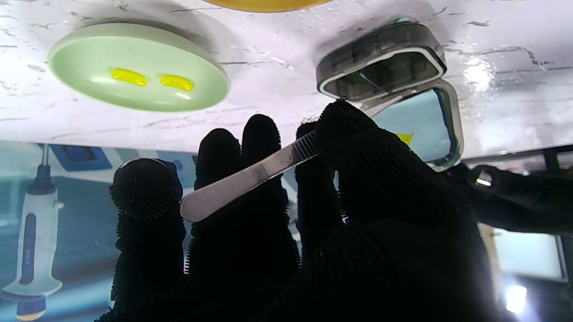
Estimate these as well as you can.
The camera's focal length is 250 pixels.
depth of pixel (x=89, y=36)
approximately 10.9 cm
how far away is pixel (x=87, y=198) from pixel (x=109, y=95)
approximately 45.2 cm
Give me the range from the camera to pixel (x=267, y=121).
approximately 11.8 cm
